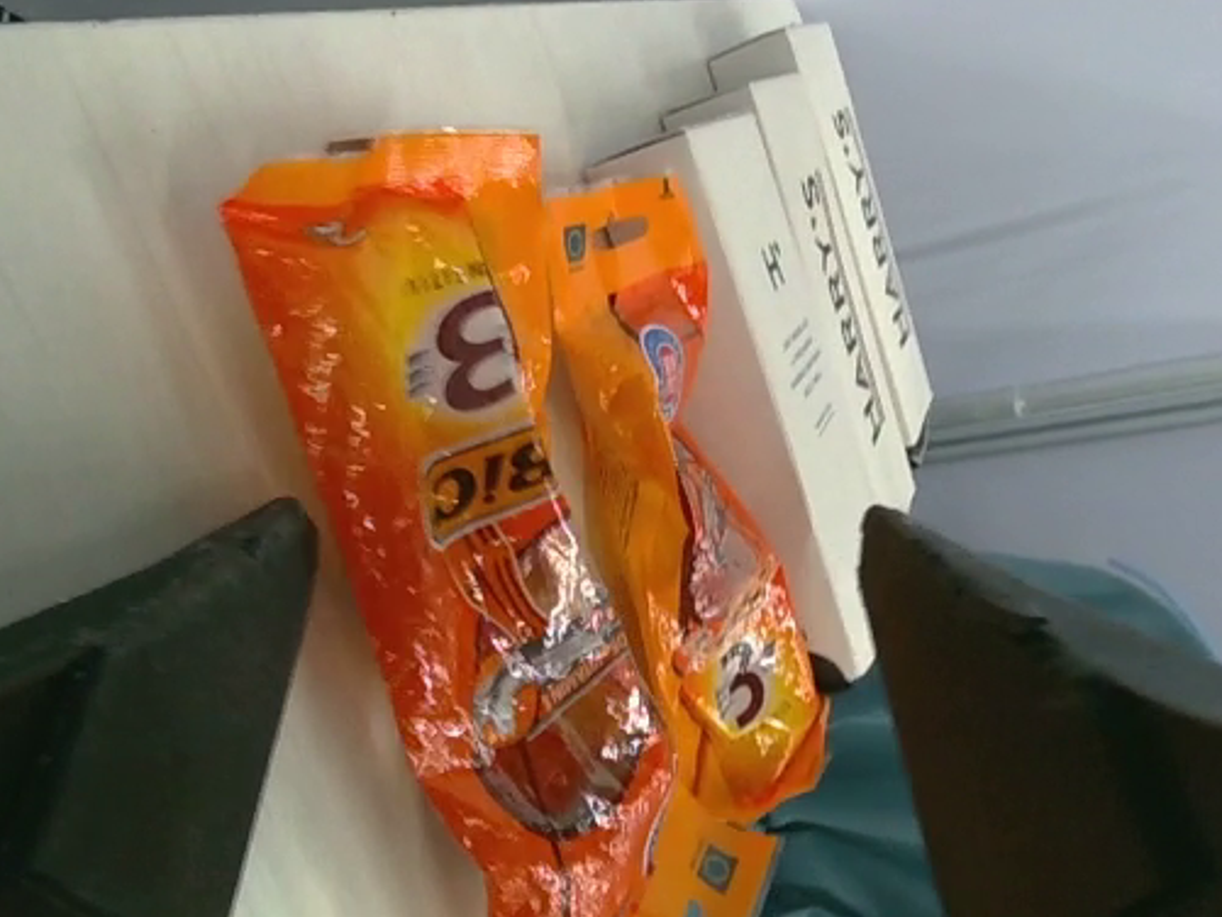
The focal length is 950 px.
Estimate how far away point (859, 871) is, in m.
0.86
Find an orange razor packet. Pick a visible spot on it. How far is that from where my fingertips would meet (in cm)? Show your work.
Where the fingertips would meet: at (591, 515), depth ≈ 14.9 cm
Orange razor packet: at (684, 552), depth ≈ 21.7 cm
Forward = object depth - fingertip depth = 21.7 - 14.9 = 6.8 cm
Right of the fingertips ≈ 2.0 cm
Down from the fingertips ≈ 1.7 cm
Total distance = sqrt(forward^2 + right^2 + down^2) = sqrt(6.8^2 + 2.0^2 + 1.7^2) = 7.3 cm
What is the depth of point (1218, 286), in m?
0.76
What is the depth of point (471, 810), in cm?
15.4
